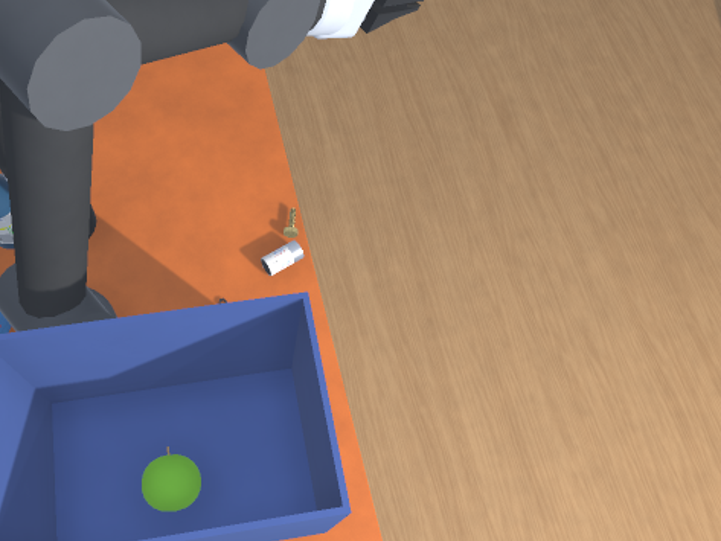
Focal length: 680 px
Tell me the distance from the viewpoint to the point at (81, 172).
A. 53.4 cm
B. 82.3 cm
A. 53.4 cm
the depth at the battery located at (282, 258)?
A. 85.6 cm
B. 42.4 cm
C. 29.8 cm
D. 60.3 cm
A. 85.6 cm
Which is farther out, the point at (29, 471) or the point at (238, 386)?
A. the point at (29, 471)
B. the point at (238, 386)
B. the point at (238, 386)
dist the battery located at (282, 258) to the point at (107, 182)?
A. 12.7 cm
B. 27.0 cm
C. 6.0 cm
B. 27.0 cm
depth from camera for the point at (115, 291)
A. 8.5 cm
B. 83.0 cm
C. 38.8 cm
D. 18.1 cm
B. 83.0 cm
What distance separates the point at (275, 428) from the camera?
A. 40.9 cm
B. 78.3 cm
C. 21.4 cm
B. 78.3 cm
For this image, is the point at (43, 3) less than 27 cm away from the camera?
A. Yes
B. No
B. No
